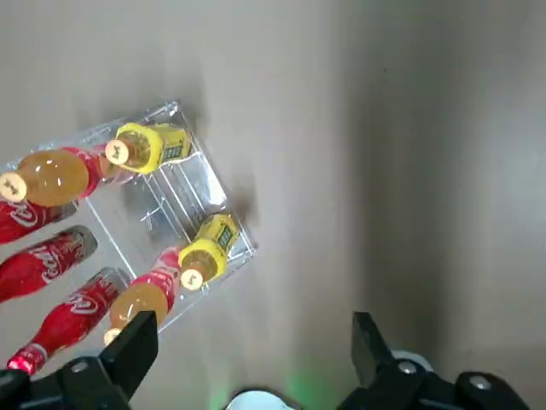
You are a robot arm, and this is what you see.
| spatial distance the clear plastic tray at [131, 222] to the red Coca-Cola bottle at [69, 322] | 284 millimetres |
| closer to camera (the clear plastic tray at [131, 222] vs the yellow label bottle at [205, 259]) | The yellow label bottle |
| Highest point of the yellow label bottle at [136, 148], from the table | 222 millimetres |
